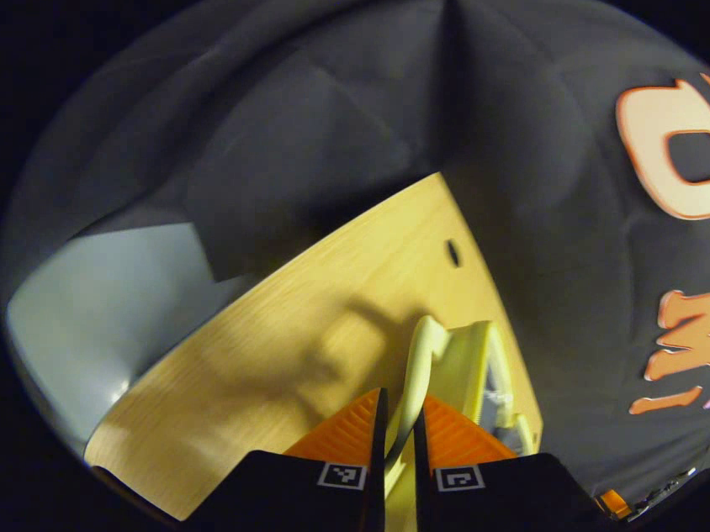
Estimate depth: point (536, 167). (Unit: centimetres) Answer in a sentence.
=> The distance between the lens and point (536, 167) is 38.5 cm.
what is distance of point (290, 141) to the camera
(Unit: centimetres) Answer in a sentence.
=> The camera sees point (290, 141) at a depth of 53.2 cm.
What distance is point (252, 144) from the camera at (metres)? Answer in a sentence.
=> The camera sees point (252, 144) at a depth of 0.536 m.
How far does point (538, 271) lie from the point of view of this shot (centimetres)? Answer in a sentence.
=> Point (538, 271) sits 50.2 cm from the camera.
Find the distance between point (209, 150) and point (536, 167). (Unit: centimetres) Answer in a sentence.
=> The 3D distance between point (209, 150) and point (536, 167) comes to 70.8 cm.
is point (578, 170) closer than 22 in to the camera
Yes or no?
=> Yes.
